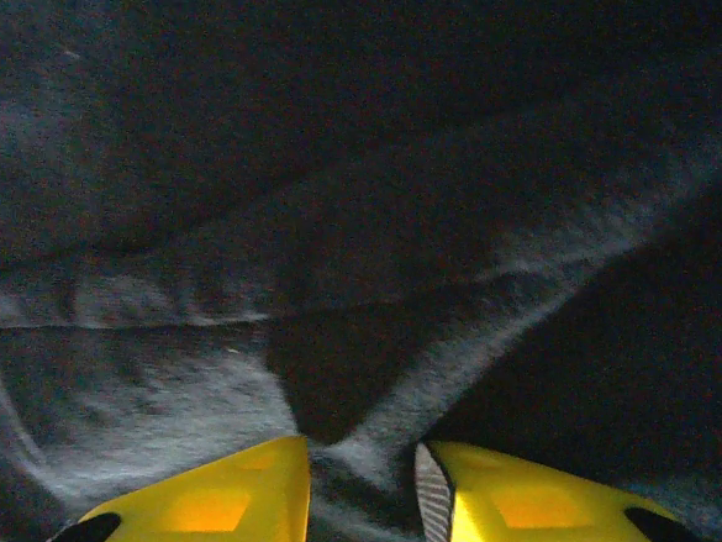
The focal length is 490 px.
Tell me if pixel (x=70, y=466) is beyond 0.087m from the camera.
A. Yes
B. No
A

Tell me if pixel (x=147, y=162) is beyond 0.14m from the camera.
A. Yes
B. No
B

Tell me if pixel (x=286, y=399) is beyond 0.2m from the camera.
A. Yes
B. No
B

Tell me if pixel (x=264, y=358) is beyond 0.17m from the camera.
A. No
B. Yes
A

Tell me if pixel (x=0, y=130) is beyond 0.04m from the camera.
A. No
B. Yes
B

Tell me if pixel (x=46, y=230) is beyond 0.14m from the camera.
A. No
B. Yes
A

